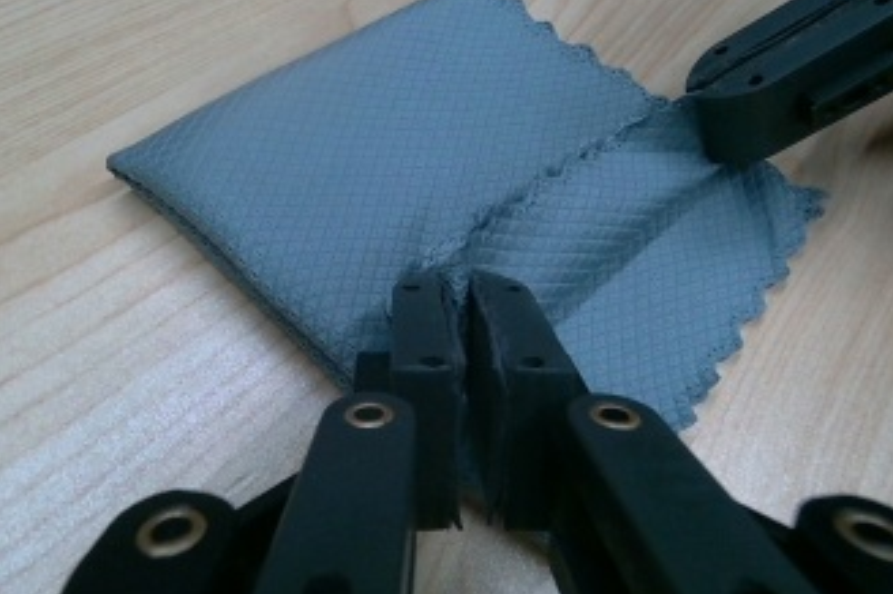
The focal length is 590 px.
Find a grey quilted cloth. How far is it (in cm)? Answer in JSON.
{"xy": [442, 145], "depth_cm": 13.5}
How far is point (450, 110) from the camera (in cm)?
14.5
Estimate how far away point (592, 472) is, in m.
0.061
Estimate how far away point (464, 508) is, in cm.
9.6
